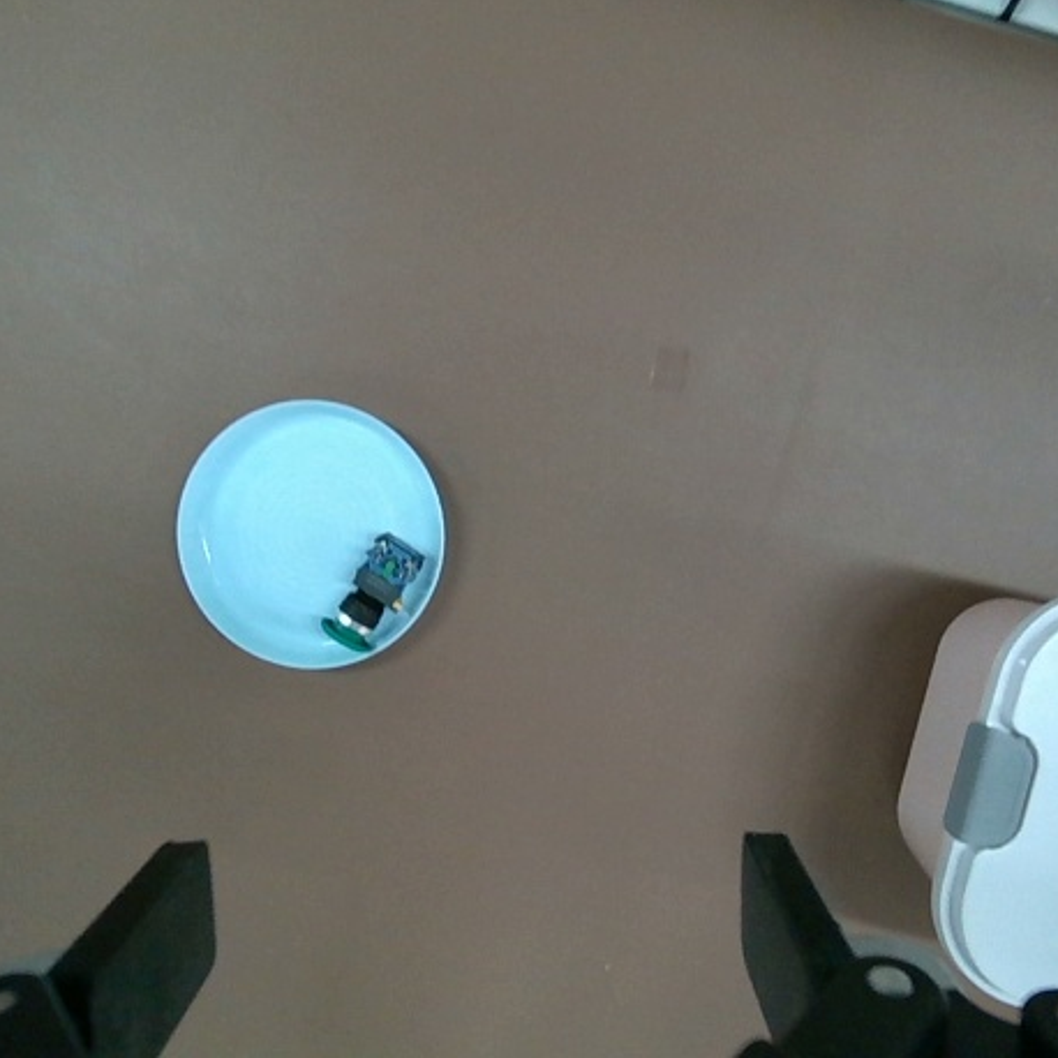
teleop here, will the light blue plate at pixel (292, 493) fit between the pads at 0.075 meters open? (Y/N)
N.
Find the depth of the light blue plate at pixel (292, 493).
Depth: 62.7 centimeters.
